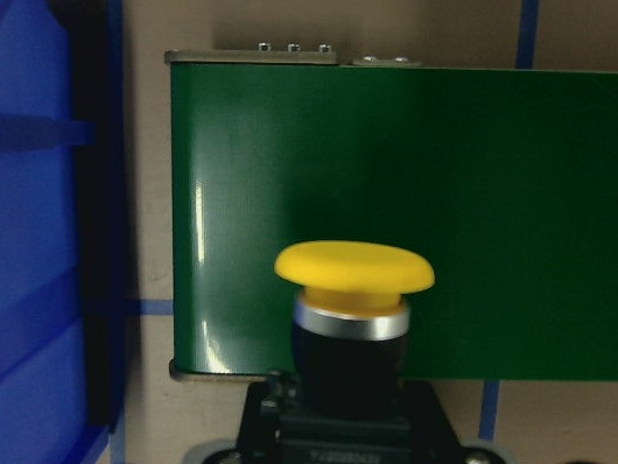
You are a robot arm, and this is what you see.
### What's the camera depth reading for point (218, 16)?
0.265 m.

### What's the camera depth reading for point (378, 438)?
0.131 m.

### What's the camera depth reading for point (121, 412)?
0.304 m.

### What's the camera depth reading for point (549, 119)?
0.222 m.

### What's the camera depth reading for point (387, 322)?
0.133 m.

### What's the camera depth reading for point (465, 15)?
0.266 m.

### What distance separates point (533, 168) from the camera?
0.225 m.

